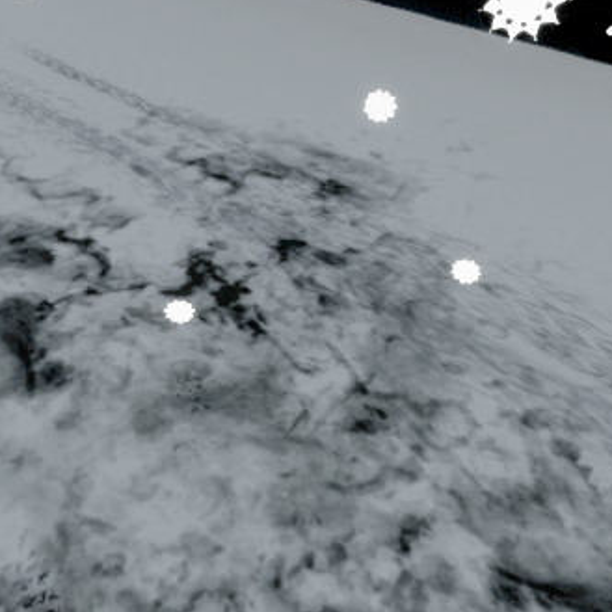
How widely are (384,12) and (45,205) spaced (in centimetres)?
666

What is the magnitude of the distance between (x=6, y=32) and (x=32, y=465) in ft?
18.4

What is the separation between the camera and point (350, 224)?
147 inches

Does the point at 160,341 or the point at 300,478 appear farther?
the point at 160,341

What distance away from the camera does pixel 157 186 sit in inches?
150

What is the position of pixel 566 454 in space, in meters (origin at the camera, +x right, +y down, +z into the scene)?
(1.04, 0.60, 2.55)

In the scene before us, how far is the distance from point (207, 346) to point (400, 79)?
445 cm

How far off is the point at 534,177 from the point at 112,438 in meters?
3.68

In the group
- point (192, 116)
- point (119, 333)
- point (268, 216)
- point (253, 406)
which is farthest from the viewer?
point (192, 116)

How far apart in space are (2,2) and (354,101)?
4690mm

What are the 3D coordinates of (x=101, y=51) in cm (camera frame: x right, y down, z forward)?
(-209, -260, 581)

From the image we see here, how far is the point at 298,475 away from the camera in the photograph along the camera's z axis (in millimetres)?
2277

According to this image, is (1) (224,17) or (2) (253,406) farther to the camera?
(1) (224,17)

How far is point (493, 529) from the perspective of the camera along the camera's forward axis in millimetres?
2213

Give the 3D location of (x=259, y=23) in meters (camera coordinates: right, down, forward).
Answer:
(-0.60, -3.53, 7.29)

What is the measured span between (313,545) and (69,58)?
5274 millimetres

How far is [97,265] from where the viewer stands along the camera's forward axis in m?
3.08

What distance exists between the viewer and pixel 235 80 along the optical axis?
556cm

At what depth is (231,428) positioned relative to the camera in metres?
2.39

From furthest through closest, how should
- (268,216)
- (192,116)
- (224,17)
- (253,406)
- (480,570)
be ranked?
(224,17) > (192,116) > (268,216) > (253,406) > (480,570)

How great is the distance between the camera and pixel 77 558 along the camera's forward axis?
6.16ft

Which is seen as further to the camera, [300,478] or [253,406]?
[253,406]

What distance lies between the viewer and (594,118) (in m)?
5.83
